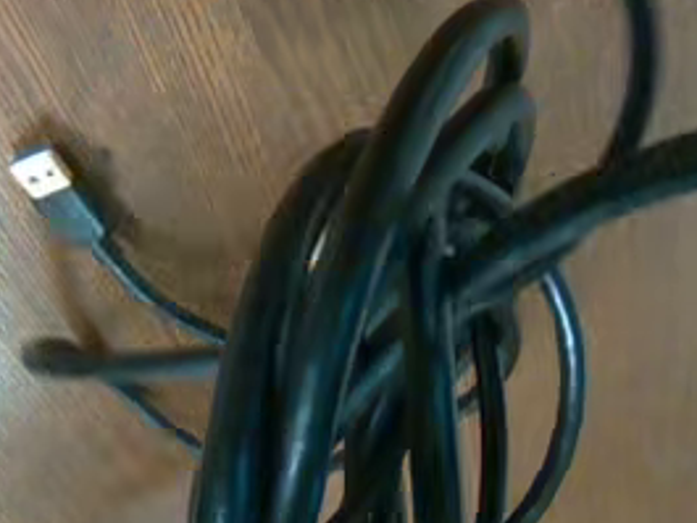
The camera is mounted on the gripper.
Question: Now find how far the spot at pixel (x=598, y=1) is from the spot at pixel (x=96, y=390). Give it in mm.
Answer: The 3D distance between the spot at pixel (x=96, y=390) and the spot at pixel (x=598, y=1) comes to 211 mm.

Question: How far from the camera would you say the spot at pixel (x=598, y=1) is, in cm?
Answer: The spot at pixel (x=598, y=1) appears at a camera distance of 29.0 cm.

